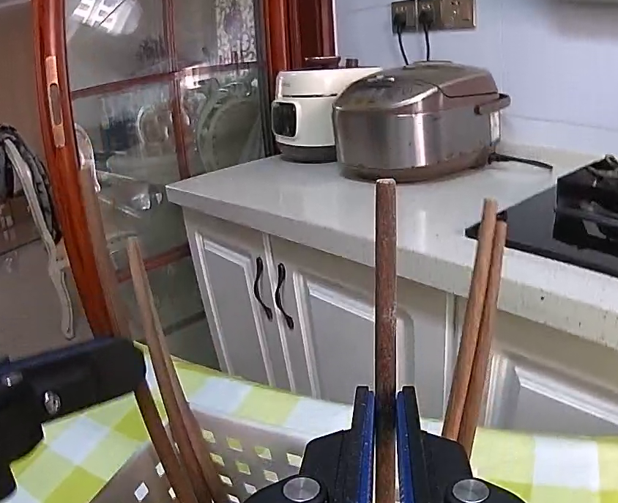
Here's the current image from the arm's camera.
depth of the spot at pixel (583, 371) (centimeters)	39
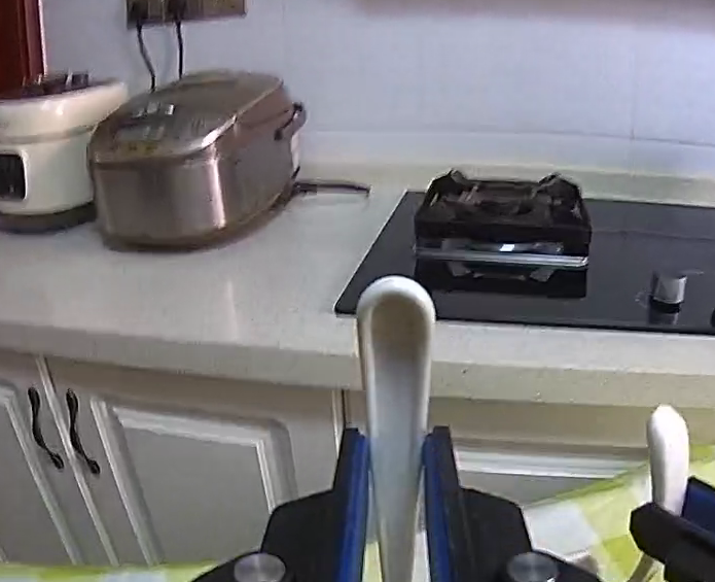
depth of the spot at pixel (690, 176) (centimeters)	99
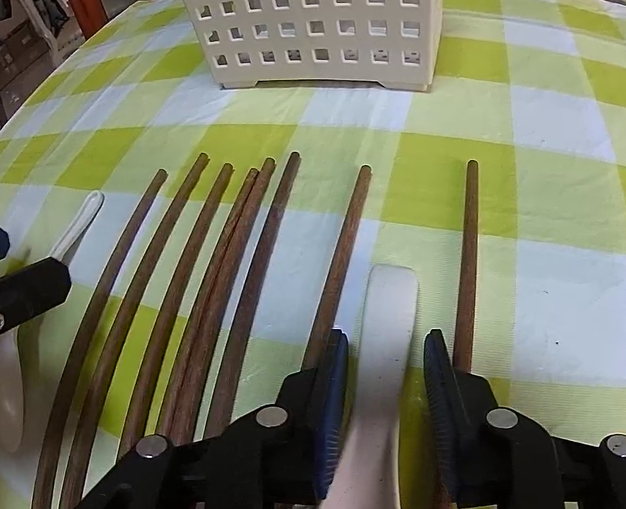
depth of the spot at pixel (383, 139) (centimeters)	19
